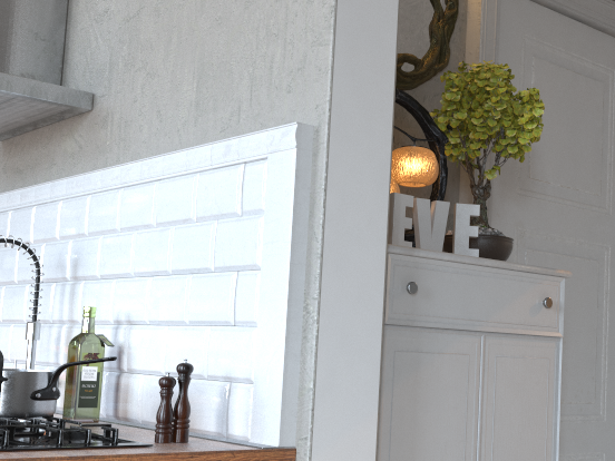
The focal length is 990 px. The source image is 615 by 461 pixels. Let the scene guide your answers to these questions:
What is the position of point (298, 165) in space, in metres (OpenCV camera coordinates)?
(-0.02, -0.13, 2.05)

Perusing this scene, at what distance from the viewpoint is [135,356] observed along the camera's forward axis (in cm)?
249

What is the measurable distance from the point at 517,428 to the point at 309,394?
2.21 ft

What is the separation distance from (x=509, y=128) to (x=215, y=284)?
2.96ft

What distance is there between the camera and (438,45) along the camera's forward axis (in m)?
2.86

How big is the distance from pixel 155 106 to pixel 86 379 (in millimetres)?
723

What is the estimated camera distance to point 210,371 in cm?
221

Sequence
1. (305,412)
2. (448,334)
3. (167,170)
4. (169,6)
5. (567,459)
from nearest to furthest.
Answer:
(305,412) < (448,334) < (167,170) < (169,6) < (567,459)

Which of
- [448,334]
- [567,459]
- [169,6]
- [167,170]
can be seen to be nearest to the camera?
[448,334]

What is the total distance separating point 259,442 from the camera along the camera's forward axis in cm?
203

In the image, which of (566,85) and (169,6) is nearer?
(169,6)

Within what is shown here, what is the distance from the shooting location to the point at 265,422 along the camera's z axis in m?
2.02

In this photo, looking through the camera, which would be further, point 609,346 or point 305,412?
point 609,346

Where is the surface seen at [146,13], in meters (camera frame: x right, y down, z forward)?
(-0.43, -0.58, 2.77)

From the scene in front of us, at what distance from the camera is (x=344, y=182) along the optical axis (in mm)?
2057

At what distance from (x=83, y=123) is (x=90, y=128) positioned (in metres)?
0.06

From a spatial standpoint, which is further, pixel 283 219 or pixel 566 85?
pixel 566 85

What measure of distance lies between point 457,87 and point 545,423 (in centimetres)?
91

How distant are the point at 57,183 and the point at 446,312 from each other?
1.32 meters

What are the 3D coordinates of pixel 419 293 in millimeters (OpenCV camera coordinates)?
(252, 142, 2213)

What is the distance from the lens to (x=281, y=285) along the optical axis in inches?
80.0

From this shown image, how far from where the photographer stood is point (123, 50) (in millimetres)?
2860

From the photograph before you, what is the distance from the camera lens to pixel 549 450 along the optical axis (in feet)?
8.06
